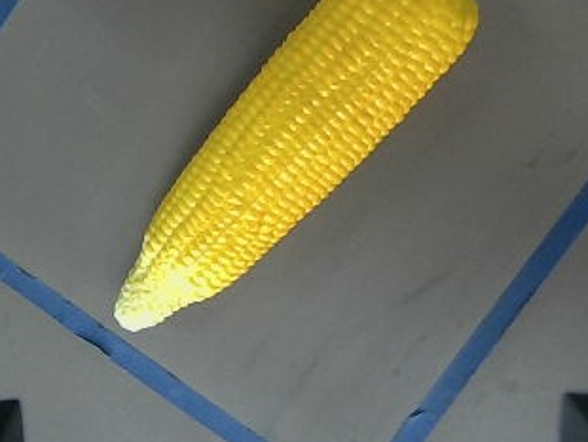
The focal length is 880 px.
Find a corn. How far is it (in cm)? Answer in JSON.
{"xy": [393, 23], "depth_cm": 30.1}
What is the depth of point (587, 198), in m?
0.343
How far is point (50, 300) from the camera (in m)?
0.369
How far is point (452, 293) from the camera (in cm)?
35.1
